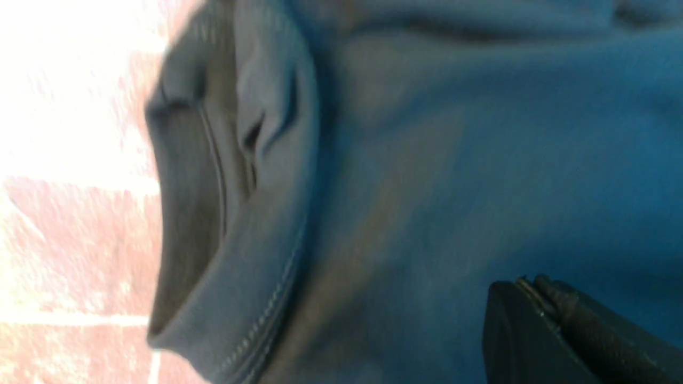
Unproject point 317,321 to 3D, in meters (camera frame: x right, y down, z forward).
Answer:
(-0.008, 0.040, 0.156)

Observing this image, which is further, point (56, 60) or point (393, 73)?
point (393, 73)

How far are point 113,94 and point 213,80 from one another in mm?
27

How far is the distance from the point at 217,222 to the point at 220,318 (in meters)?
0.03

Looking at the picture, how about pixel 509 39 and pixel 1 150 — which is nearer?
pixel 1 150

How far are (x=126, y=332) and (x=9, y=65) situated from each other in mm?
81

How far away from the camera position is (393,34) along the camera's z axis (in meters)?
0.15

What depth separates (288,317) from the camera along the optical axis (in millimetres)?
155

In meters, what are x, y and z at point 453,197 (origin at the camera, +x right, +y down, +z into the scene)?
(0.036, 0.000, 0.159)

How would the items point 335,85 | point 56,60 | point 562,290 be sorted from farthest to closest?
point 335,85 > point 56,60 > point 562,290

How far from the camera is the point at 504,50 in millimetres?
157

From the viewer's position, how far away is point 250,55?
0.14 metres

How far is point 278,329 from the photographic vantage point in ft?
0.50

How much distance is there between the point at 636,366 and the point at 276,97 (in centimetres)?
10.9

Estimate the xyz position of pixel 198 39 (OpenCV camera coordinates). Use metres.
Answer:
(-0.042, -0.046, 0.141)

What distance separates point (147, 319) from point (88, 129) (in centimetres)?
5.9

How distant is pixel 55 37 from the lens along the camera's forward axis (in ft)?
0.42

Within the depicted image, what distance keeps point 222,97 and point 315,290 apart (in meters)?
0.07

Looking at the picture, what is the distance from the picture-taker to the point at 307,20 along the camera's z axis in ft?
0.48

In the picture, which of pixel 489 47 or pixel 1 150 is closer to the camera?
pixel 1 150

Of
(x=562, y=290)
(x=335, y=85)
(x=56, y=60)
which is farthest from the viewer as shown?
(x=335, y=85)

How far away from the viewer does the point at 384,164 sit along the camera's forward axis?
0.514 feet

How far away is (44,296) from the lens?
0.14m
